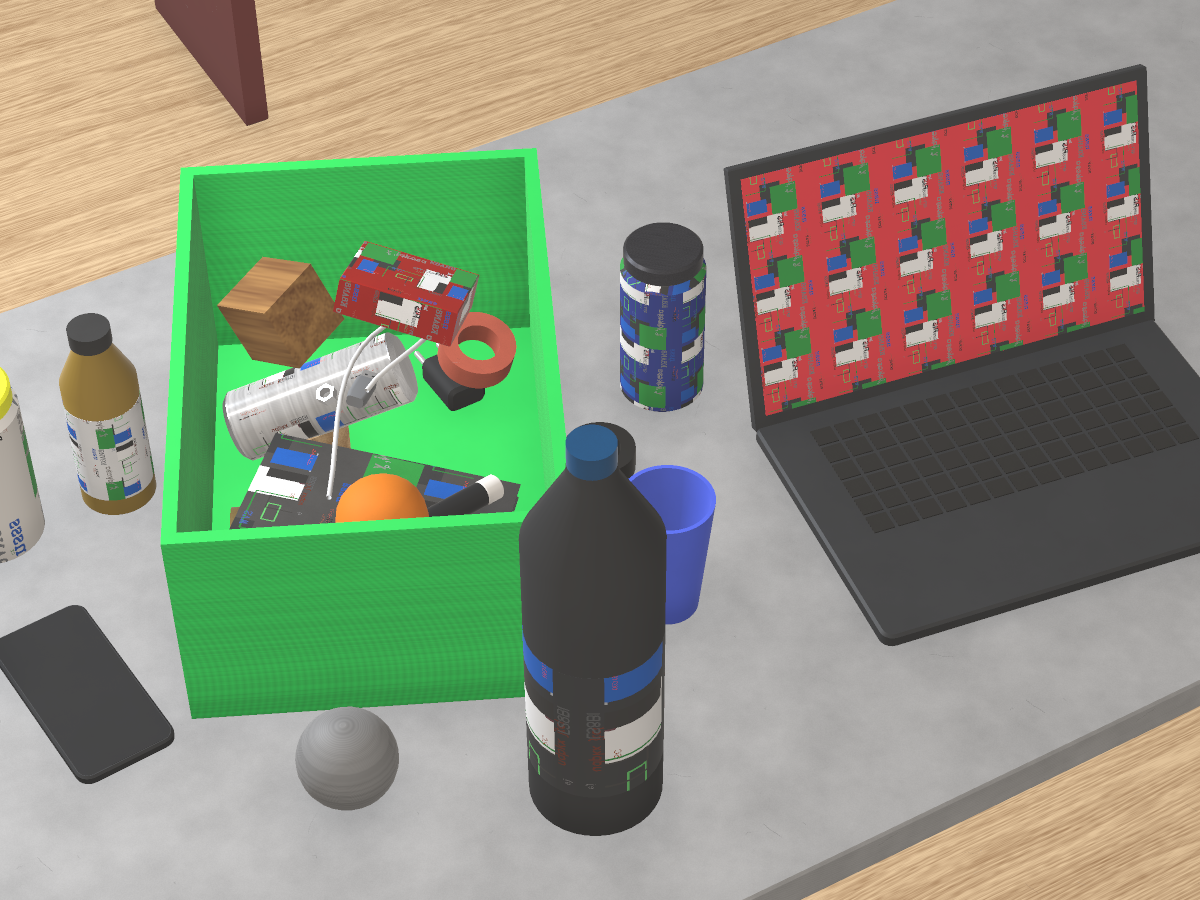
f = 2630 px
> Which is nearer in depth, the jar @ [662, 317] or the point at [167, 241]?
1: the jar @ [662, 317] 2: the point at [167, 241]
1
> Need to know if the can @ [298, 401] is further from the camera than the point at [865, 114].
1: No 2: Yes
1
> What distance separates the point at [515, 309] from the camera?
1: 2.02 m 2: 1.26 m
1
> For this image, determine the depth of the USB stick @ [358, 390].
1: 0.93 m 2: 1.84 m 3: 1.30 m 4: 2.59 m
2
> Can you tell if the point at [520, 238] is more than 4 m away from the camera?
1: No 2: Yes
1
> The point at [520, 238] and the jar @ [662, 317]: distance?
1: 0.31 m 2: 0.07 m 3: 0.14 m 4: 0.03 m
3
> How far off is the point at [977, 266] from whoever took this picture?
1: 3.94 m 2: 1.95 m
2
